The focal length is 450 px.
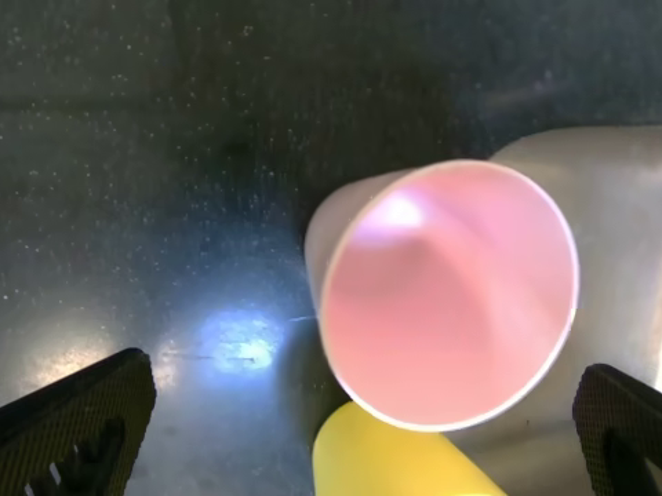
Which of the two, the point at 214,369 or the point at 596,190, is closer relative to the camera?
the point at 214,369

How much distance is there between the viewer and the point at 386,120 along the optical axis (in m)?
0.190

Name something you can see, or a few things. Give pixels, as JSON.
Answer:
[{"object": "upright pink cup", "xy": [440, 295]}]

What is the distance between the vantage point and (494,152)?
0.207m

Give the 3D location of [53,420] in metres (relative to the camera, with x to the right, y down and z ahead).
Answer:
(-0.043, 0.027, 0.069)

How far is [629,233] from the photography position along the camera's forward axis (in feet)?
0.792

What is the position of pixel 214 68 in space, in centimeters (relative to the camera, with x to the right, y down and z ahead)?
(-4.3, -6.7, 16.7)

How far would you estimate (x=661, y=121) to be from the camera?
0.763ft

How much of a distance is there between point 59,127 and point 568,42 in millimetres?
220

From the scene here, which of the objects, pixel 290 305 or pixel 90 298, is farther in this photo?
pixel 290 305

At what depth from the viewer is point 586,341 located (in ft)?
0.800

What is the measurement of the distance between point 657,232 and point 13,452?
0.975 feet

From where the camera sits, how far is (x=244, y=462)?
0.199 m

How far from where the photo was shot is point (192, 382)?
18.6 cm

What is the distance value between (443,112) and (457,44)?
2.9cm

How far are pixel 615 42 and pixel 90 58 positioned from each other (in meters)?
0.234

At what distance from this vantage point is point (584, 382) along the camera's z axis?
0.094 m
